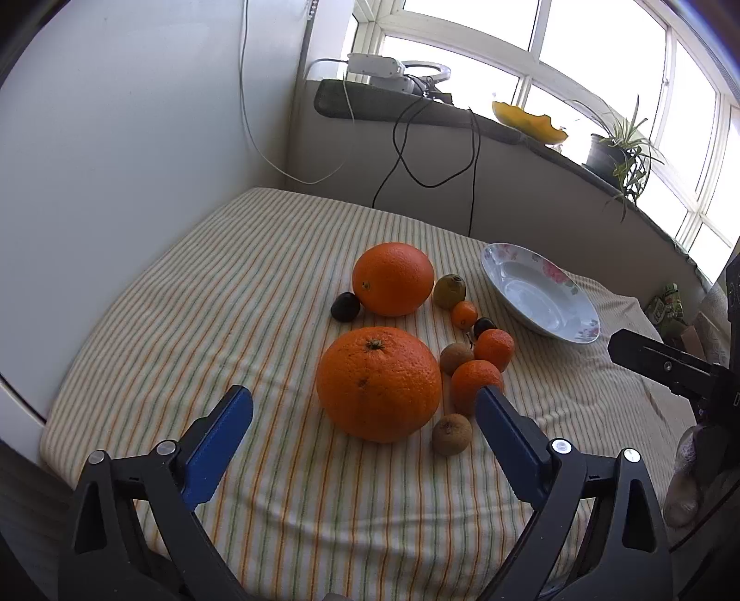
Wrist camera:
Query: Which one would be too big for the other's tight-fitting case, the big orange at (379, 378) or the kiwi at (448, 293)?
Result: The big orange
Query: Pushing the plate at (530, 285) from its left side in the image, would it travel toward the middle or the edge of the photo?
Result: The edge
